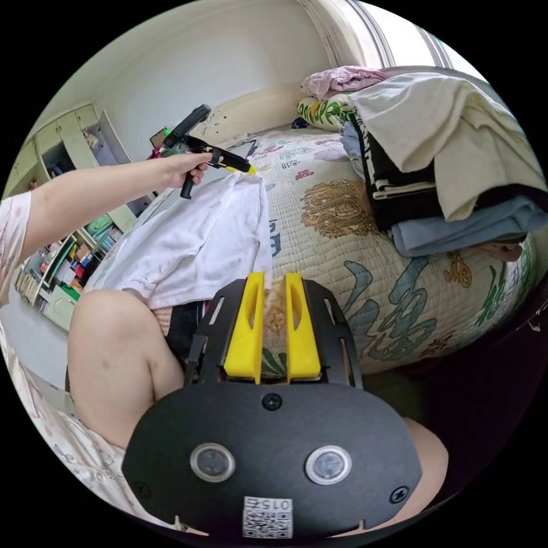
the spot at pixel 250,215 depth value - 46.5 centimetres
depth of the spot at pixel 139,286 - 38.0 centimetres
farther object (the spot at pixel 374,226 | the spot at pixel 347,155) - the spot at pixel 347,155
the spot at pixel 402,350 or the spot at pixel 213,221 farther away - the spot at pixel 213,221
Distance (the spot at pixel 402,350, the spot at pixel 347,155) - 86.3 centimetres
